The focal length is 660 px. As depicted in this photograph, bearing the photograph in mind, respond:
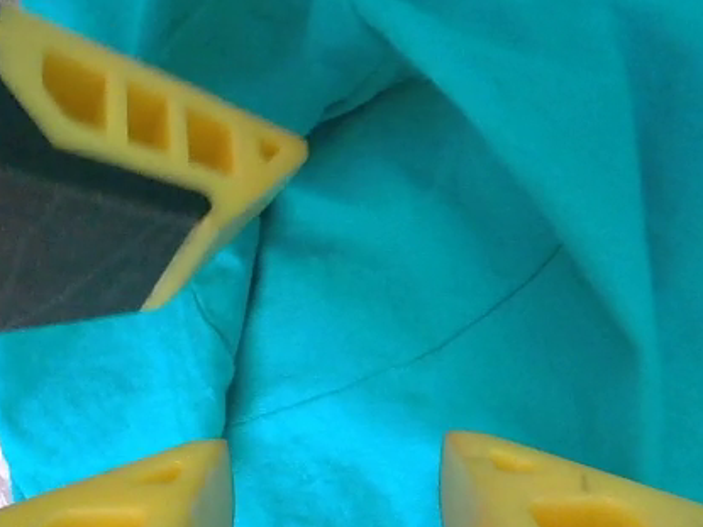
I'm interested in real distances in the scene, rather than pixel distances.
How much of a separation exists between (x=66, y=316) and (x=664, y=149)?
0.119 metres

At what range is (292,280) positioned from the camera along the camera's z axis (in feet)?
0.530

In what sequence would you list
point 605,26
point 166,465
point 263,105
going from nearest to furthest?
point 166,465 → point 605,26 → point 263,105

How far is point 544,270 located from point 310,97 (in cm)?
6.5

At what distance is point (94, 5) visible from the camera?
17.4cm

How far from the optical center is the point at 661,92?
13.4 cm

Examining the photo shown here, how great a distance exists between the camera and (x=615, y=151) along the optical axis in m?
0.134

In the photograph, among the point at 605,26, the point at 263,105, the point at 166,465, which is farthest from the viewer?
the point at 263,105

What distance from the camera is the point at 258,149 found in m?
0.112

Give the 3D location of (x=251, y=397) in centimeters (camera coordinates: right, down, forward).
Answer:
(-2.5, 3.3, 16.6)

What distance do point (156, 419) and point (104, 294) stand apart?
2.84 inches

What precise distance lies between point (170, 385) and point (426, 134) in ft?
0.292

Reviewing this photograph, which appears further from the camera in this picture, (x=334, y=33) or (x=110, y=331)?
(x=110, y=331)

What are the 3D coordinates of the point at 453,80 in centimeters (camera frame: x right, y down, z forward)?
(2.1, -3.8, 13.6)

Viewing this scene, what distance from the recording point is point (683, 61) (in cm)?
13.2

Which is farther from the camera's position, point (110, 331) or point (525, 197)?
point (110, 331)

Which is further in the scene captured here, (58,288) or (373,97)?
(373,97)

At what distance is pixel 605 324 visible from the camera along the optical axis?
0.140 meters

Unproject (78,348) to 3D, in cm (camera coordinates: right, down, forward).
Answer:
(-7.2, 2.2, 17.3)

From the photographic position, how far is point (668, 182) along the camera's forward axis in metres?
0.136

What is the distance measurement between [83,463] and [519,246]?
0.125m

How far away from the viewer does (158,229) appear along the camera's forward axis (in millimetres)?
94

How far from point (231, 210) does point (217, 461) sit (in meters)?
0.037
